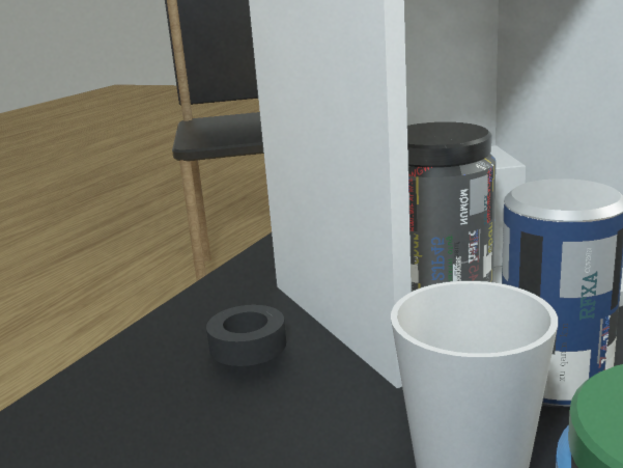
The estimated distance from the can at pixel (x=569, y=271) to the cup at pixel (x=469, y=392) is 114mm.
The estimated distance from the jar at pixel (x=451, y=203) to the spot at (x=494, y=4) is 248mm.
The estimated distance from the spot at (x=612, y=240) to the spot at (x=437, y=440) is 147mm.
